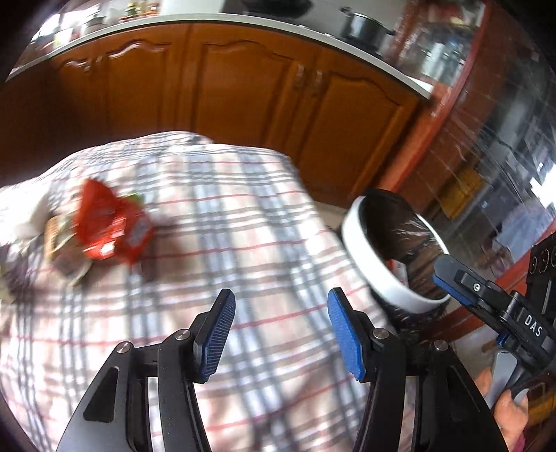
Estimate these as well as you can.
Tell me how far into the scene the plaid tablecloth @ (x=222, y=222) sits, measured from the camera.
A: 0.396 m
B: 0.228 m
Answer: B
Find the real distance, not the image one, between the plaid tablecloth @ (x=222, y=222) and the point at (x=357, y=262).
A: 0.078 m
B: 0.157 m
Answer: B
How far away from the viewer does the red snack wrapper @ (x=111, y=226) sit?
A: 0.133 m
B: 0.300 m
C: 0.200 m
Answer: A
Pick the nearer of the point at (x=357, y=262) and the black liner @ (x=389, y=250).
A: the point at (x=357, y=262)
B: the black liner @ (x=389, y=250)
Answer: A
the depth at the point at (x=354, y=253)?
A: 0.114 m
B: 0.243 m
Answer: B
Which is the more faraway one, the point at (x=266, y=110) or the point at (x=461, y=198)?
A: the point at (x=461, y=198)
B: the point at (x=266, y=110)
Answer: A
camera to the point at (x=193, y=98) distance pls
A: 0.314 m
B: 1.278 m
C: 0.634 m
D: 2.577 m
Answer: C
